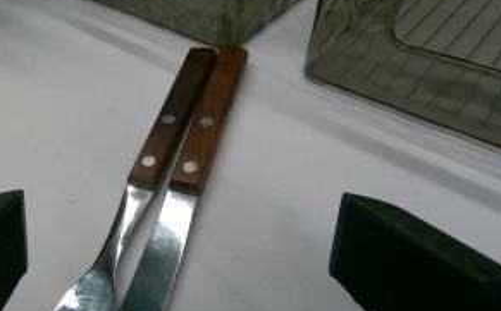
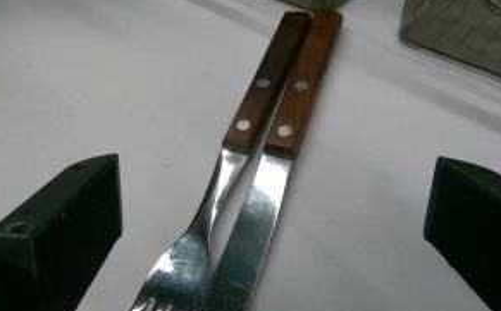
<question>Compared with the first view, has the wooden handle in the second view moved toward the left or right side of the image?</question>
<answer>right</answer>
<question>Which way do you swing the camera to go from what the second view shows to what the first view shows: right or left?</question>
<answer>right</answer>
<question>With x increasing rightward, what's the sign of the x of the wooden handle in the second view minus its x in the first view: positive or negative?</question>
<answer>positive</answer>
